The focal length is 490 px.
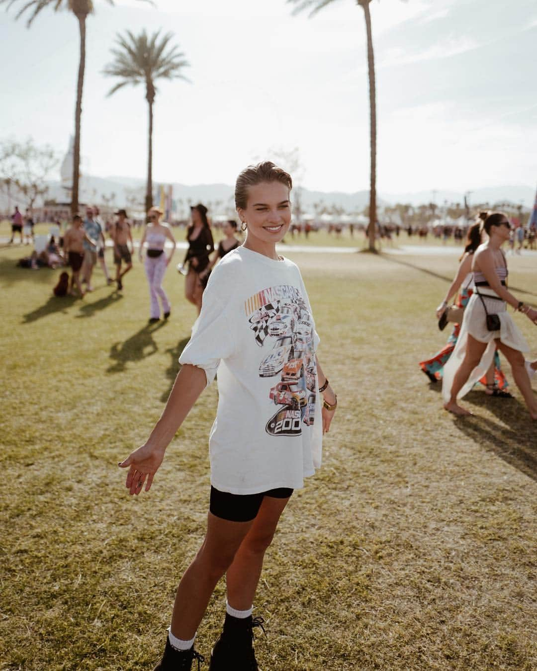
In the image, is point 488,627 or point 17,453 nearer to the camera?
point 488,627

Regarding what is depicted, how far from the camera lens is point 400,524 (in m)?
3.33

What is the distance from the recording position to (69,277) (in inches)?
542

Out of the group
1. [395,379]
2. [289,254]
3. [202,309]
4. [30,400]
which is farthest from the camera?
[289,254]

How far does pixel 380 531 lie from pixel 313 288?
11.3 m

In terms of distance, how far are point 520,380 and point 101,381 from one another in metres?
4.78

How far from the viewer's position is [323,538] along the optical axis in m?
3.16

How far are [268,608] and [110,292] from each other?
38.1 feet

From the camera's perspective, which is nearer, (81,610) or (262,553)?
(262,553)

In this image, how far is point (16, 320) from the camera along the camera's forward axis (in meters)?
9.44

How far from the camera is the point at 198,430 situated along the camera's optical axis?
4773 millimetres

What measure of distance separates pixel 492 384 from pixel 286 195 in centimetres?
493

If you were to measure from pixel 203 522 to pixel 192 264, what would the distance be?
5743 millimetres

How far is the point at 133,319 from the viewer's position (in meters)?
9.72

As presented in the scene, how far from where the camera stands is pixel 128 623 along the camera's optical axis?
2438 millimetres

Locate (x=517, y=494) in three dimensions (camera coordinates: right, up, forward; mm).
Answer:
(1885, -1205, 3703)

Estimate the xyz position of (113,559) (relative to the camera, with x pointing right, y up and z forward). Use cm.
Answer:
(-92, -133, 290)

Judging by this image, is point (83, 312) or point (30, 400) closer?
point (30, 400)

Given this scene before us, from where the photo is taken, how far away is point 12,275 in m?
15.5

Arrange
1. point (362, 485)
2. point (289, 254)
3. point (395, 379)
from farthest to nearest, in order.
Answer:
1. point (289, 254)
2. point (395, 379)
3. point (362, 485)

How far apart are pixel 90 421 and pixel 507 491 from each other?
150 inches

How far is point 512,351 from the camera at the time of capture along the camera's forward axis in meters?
4.98

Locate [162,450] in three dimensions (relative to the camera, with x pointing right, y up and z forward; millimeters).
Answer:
(-374, -405, 1726)
